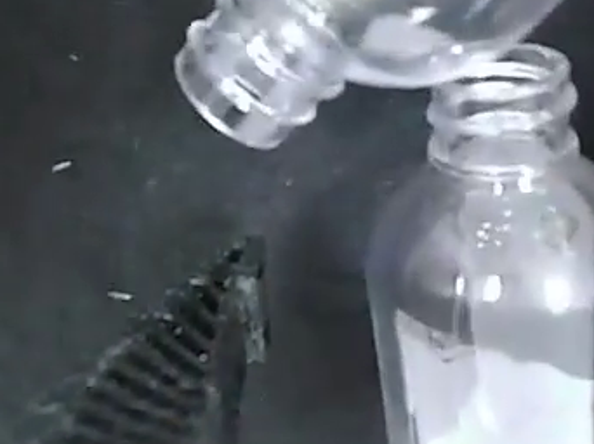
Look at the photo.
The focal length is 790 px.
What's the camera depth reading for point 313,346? About 6.1 inches from the camera.
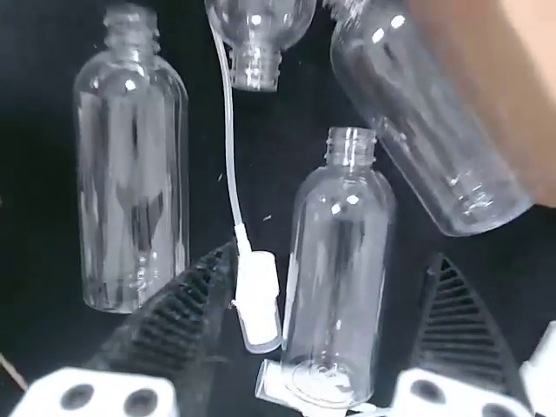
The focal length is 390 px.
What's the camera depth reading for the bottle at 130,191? About 6.1 inches from the camera.
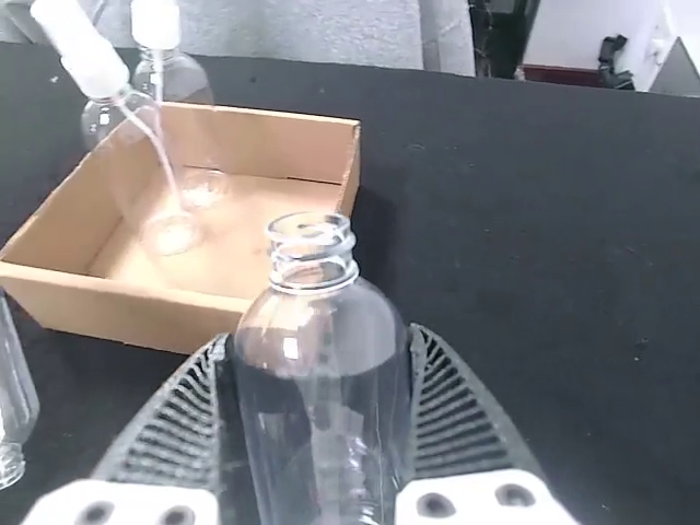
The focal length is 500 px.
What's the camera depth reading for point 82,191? About 11.5 inches from the camera.
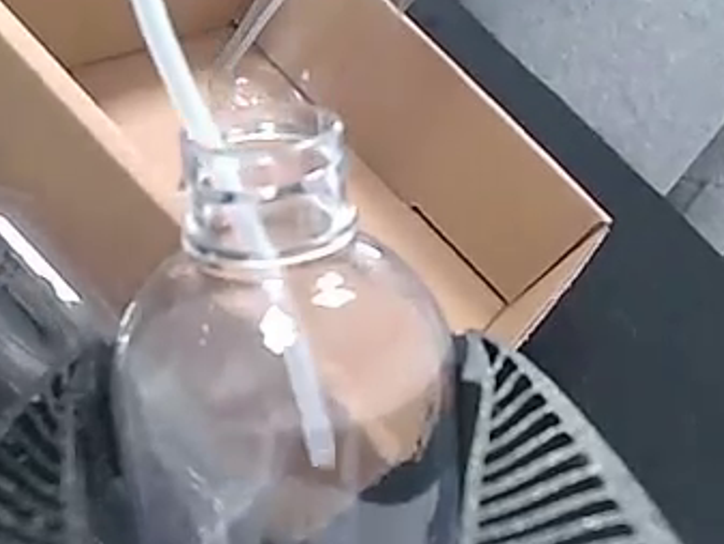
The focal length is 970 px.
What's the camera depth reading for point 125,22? About 11.8 inches from the camera.
